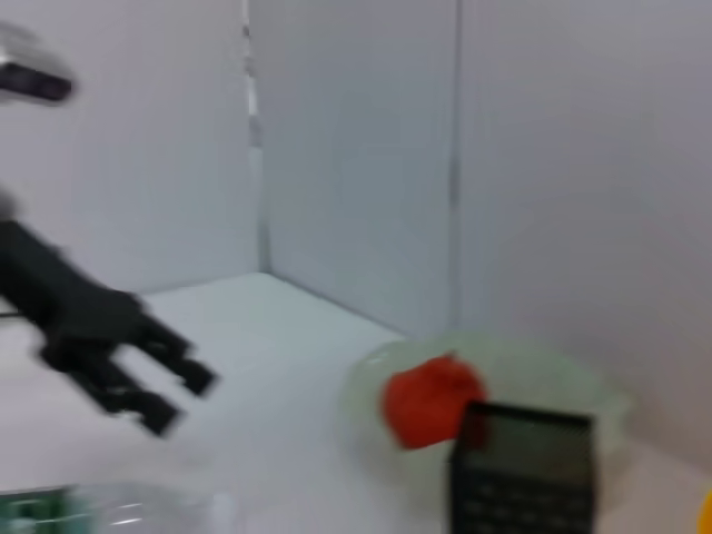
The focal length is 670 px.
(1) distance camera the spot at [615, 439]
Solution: Roughly 18.3 in from the viewpoint.
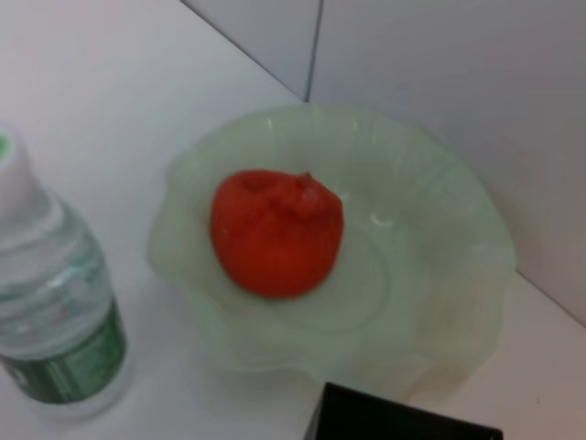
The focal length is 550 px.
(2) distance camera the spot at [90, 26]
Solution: Roughly 20.1 in from the viewpoint.
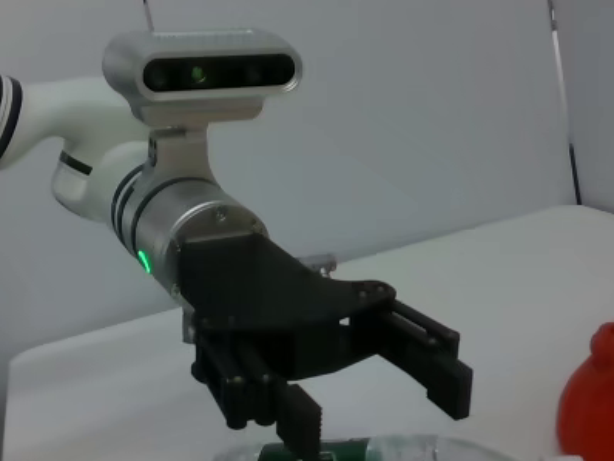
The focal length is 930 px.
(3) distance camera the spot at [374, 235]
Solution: Roughly 38.1 in from the viewpoint.
